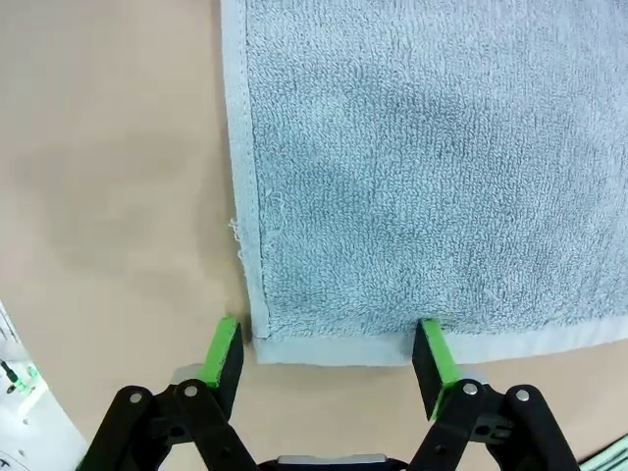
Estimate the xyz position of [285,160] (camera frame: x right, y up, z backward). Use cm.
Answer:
(-1.0, 2.8, -11.8)

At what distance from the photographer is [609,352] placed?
15.5 cm

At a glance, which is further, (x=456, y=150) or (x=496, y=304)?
(x=496, y=304)

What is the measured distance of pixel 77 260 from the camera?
0.140 metres

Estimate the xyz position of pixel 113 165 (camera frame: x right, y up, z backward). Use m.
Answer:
(-0.078, 0.030, -0.120)

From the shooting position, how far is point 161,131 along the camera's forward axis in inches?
4.51

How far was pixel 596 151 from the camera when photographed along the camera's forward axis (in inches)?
4.25

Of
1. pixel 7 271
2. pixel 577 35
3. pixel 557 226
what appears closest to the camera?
pixel 577 35

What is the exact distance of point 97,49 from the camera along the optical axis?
0.100 meters

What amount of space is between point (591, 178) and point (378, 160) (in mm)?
92

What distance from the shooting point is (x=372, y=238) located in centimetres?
12.9

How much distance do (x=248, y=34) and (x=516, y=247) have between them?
5.00 inches

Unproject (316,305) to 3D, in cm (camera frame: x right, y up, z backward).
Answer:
(0.1, -2.5, -14.3)

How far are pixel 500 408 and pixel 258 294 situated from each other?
0.326 feet

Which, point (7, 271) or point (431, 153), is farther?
point (7, 271)

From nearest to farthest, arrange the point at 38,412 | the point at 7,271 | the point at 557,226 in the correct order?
the point at 557,226
the point at 7,271
the point at 38,412

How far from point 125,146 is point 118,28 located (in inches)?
1.78

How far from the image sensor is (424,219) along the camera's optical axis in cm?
12.5

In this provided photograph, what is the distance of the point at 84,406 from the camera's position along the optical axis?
19.4 cm

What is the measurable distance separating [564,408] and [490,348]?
106 mm

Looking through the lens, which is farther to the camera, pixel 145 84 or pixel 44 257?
pixel 44 257

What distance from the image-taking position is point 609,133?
0.104m

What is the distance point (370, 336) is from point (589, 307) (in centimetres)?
11.6
